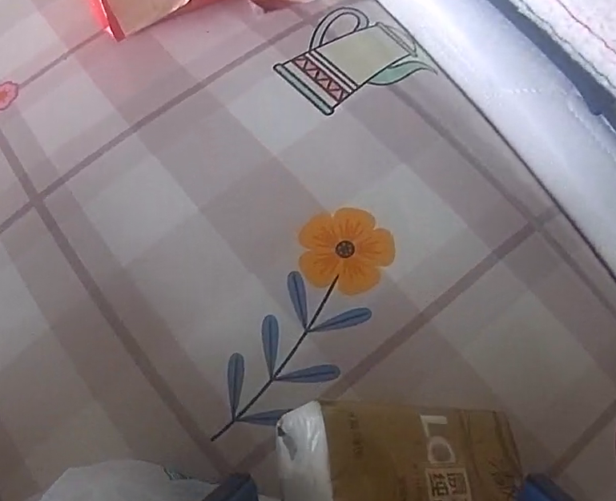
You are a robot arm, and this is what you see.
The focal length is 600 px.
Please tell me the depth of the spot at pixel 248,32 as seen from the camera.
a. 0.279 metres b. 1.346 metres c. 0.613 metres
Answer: a. 0.279 metres
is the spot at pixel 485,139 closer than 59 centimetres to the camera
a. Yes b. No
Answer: a. Yes
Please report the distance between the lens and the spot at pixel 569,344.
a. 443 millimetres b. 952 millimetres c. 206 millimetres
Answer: c. 206 millimetres
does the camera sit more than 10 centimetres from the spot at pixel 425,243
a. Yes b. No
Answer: a. Yes
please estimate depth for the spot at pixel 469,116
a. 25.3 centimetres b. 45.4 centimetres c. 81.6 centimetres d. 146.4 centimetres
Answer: a. 25.3 centimetres
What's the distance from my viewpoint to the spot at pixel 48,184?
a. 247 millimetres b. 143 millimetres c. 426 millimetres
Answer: a. 247 millimetres
